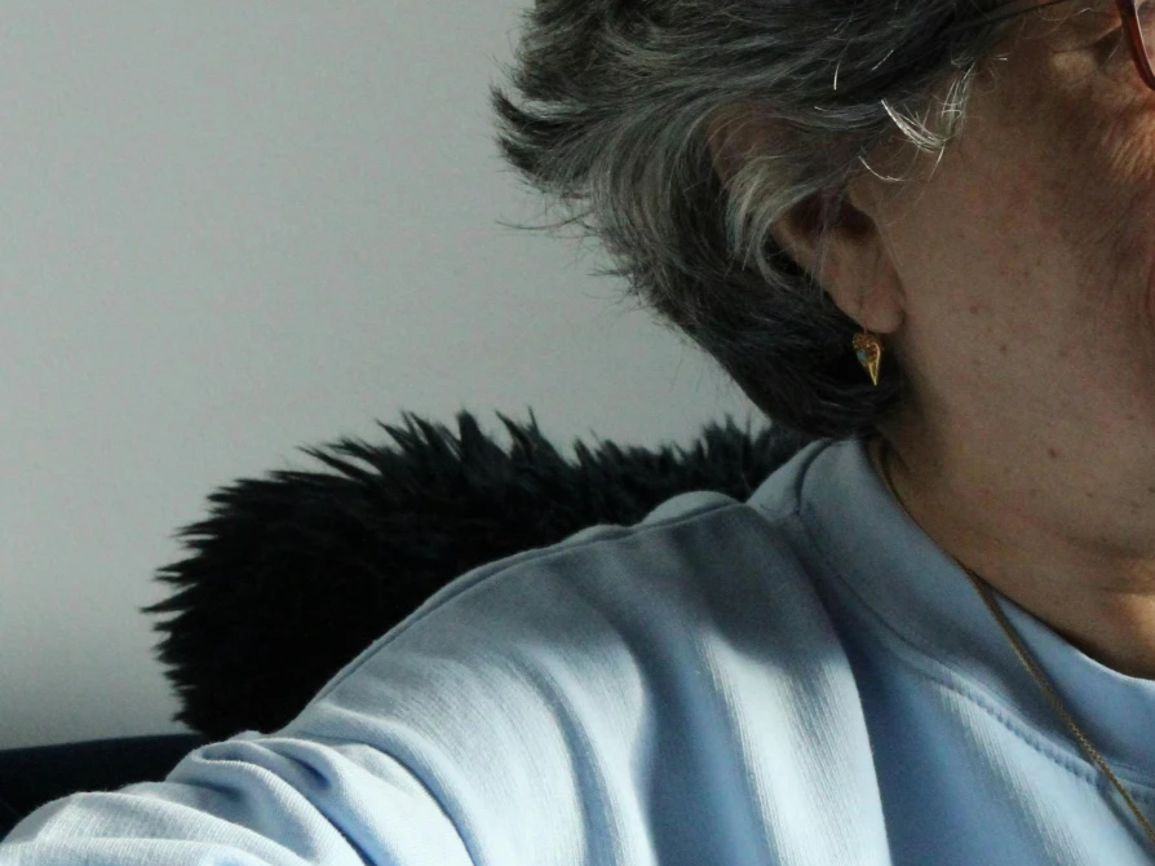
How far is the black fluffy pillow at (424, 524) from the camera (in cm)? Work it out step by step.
Edges: (184, 722), (779, 428)
Physical span ~ 18.7 cm
Apparent span = sqrt((779 - 184)**2 + (722 - 428)**2) = 664 px
Focal length ~ 7280 px
Distance from the camera = focal length * physical span / apparent span = 7280 * 18.7 / 664 = 205.0 cm
